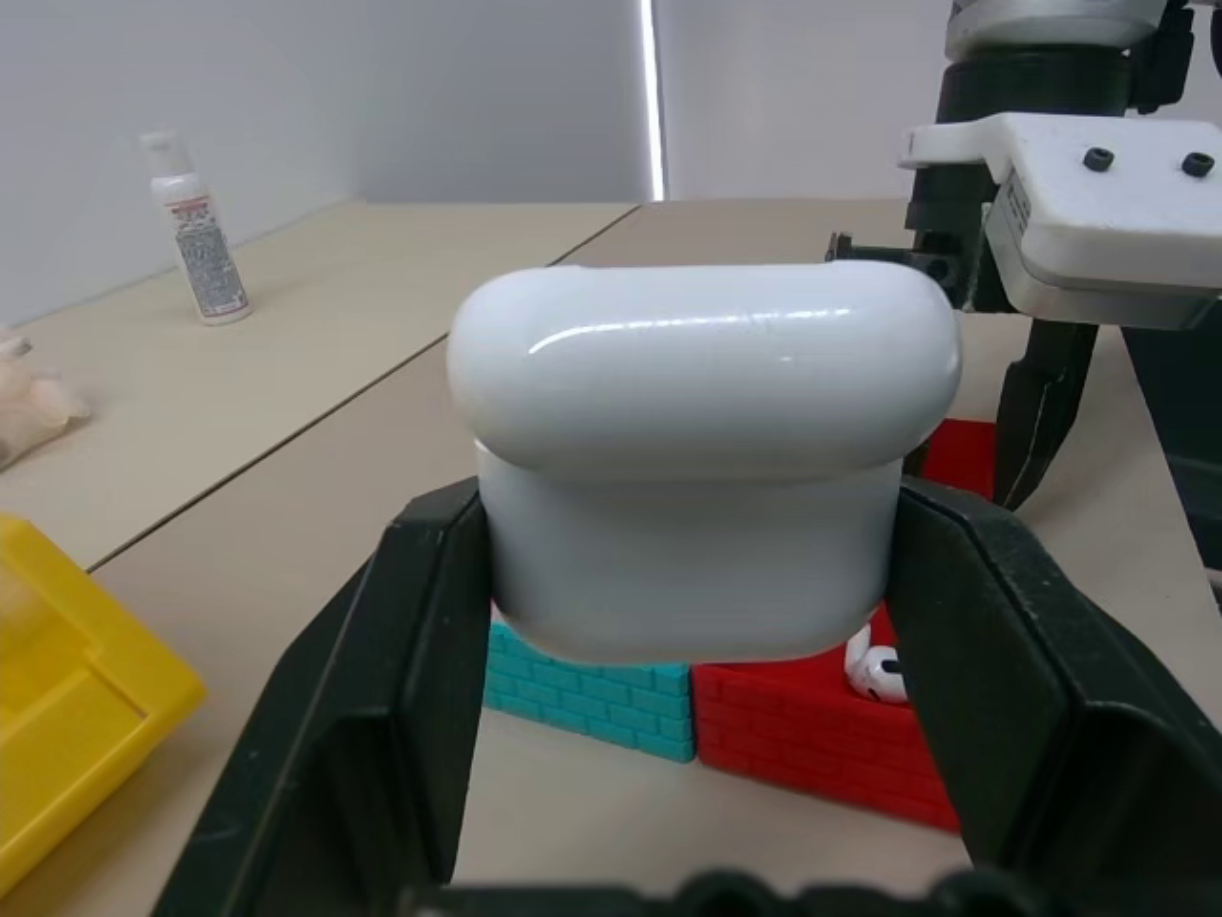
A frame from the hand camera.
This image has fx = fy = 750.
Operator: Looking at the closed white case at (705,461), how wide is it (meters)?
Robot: 0.046
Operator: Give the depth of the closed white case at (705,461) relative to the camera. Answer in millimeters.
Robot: 76
